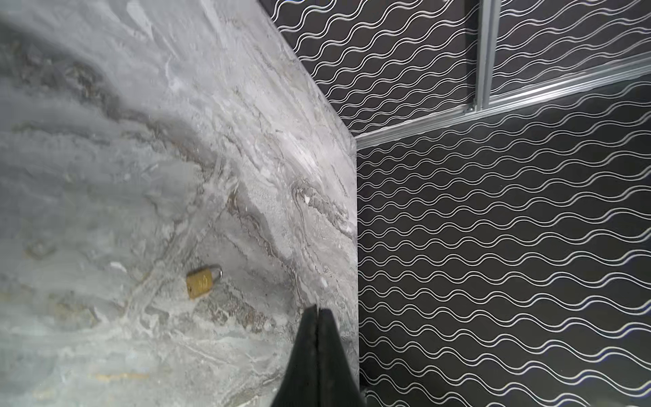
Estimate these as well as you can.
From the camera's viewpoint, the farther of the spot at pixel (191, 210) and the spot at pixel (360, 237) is the spot at pixel (360, 237).
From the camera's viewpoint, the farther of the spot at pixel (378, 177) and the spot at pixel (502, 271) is the spot at pixel (378, 177).
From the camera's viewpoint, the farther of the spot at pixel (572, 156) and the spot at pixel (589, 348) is the spot at pixel (572, 156).
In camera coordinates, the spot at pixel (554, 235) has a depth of 513 mm.
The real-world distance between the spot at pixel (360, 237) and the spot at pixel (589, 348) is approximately 522 mm.
